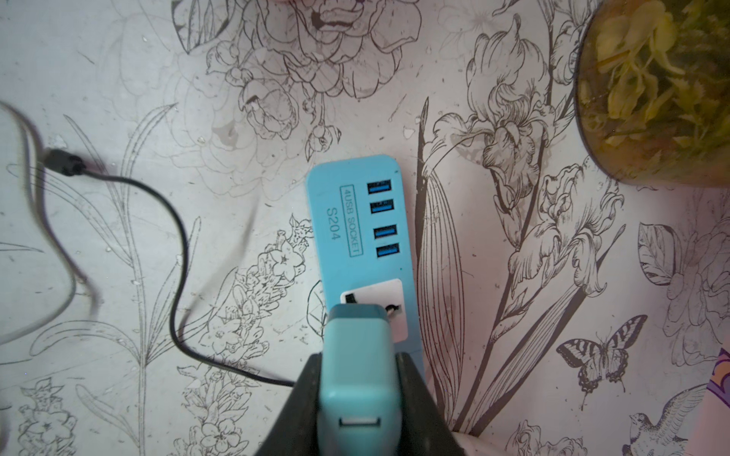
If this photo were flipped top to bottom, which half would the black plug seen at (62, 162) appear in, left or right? left
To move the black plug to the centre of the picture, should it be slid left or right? right
